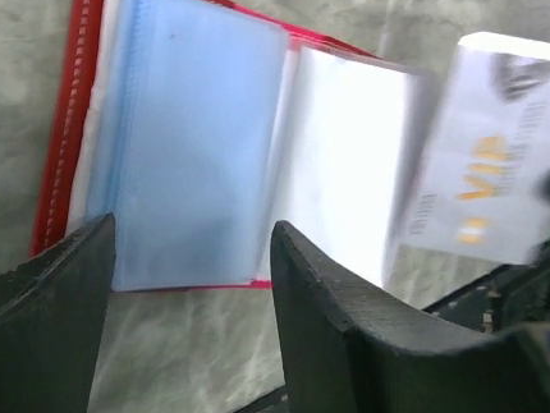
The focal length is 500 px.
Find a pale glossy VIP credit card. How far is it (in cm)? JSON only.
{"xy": [523, 104], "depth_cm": 18.2}
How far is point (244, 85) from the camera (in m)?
0.175
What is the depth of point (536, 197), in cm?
19.2
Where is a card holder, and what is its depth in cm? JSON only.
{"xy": [193, 87], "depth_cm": 16.3}
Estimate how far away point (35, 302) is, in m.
0.084
